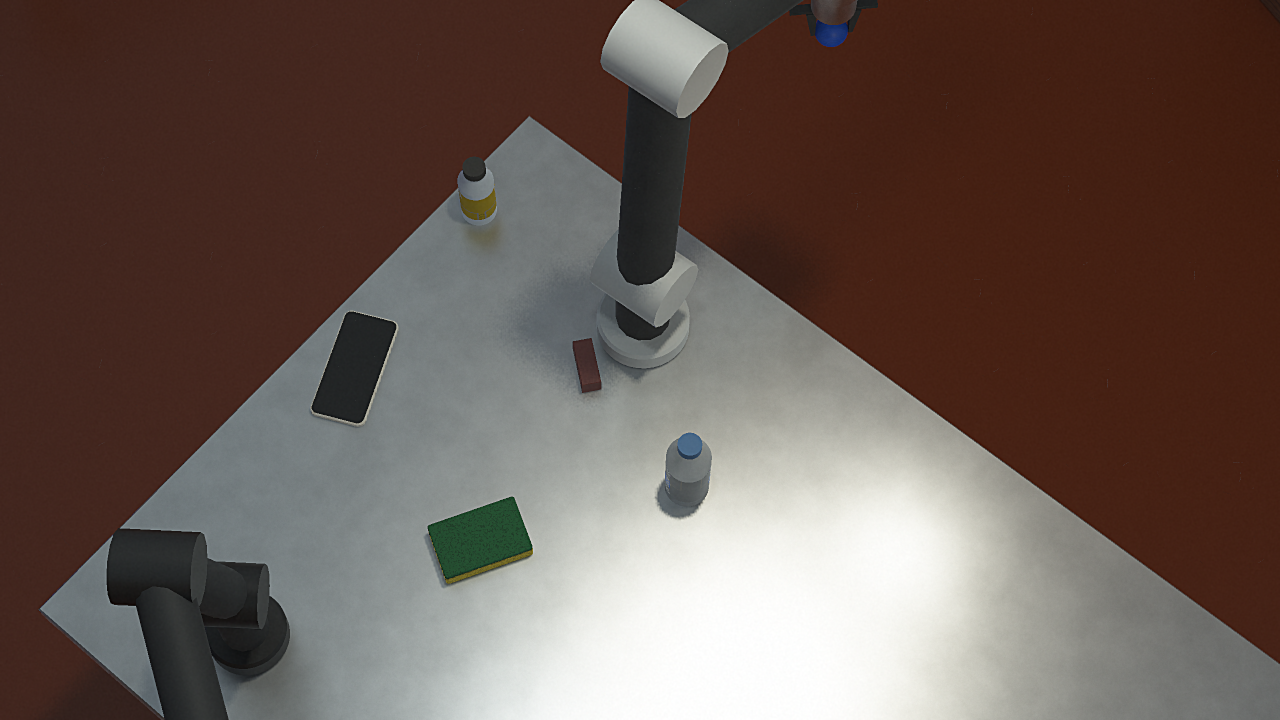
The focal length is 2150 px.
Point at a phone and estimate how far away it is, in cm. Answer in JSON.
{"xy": [354, 368], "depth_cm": 277.9}
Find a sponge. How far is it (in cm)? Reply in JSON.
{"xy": [480, 540], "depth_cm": 266.4}
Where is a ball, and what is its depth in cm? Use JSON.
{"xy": [831, 33], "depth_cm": 272.7}
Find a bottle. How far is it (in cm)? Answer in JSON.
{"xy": [477, 192], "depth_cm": 280.1}
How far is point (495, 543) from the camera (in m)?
2.66
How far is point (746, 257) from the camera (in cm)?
362.5
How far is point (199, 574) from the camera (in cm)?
213.5
